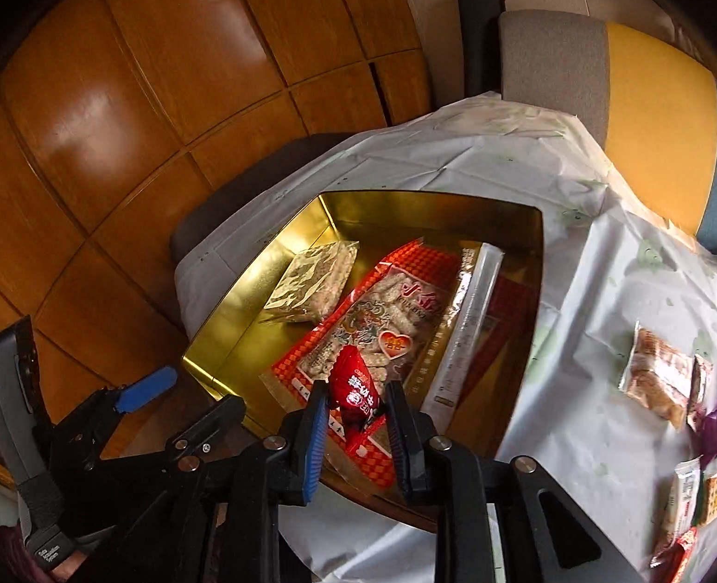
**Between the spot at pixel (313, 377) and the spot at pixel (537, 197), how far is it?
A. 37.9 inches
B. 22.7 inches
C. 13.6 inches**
C

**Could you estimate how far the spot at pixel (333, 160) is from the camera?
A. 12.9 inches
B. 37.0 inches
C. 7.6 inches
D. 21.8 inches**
D

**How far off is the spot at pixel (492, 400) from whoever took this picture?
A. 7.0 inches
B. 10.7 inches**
A

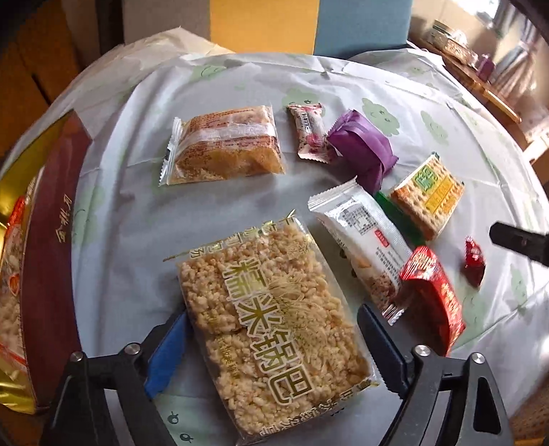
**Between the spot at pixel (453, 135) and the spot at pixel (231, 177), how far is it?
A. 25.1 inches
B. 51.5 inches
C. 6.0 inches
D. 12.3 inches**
D

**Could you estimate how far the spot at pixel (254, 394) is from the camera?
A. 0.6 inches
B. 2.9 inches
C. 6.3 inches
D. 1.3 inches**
B

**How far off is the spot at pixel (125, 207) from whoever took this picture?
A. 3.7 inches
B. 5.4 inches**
B

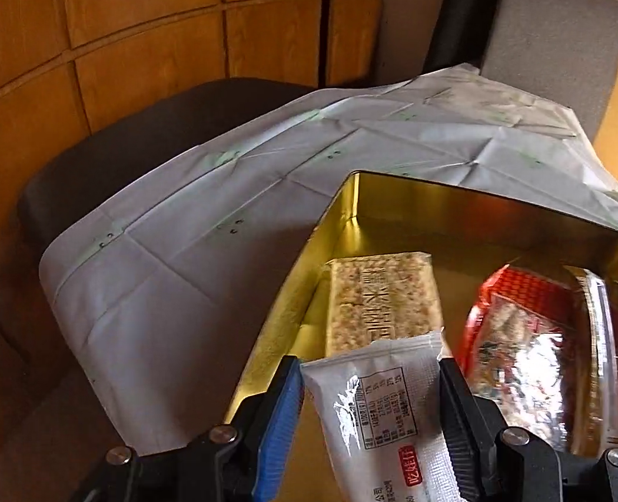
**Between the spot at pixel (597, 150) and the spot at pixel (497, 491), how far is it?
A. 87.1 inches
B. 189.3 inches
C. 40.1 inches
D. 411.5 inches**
C

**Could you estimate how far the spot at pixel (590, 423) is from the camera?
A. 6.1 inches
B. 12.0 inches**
A

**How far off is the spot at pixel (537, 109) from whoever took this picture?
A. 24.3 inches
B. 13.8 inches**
A

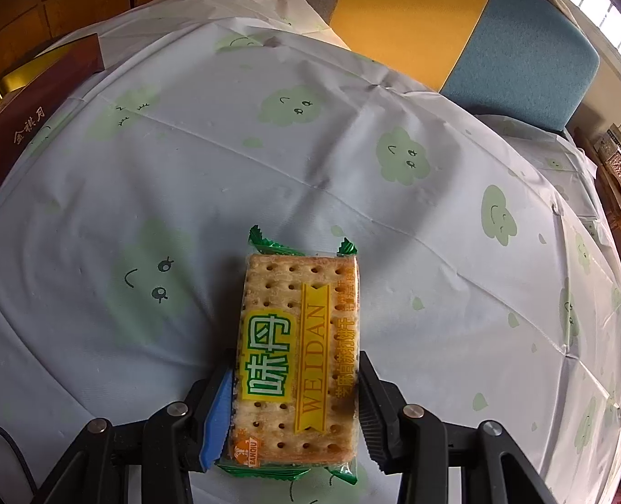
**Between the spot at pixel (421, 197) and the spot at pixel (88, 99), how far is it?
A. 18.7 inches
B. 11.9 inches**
B

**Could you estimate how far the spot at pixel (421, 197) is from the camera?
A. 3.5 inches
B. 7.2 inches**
B

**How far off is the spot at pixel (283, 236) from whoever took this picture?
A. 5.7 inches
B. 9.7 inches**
A

